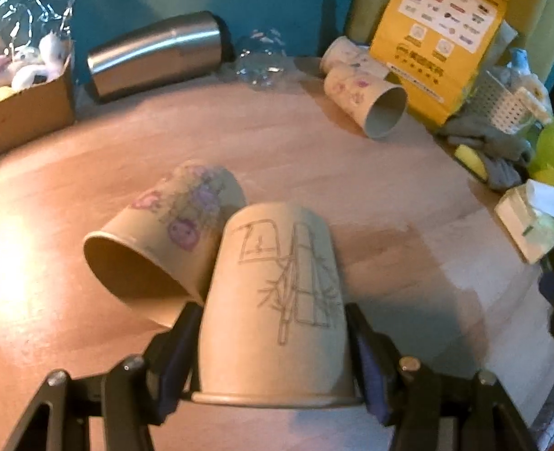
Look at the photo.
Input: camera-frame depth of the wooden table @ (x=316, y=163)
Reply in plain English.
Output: Estimated at 0.257 m.
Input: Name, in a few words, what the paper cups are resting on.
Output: On the wooden table
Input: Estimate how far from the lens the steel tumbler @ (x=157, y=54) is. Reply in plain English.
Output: It's 0.242 m away.
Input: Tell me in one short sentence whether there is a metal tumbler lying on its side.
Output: Yes, a metal tumbler is lying on its side.
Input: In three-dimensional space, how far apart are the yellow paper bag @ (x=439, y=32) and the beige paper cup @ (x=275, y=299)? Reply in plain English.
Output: Roughly 0.387 m.
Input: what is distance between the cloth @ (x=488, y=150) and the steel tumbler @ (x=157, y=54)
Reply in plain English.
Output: 0.419 m or so.
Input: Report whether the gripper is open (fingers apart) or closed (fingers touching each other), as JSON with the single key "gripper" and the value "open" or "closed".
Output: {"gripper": "open"}
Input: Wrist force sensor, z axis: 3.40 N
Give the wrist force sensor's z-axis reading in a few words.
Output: 3.40 N
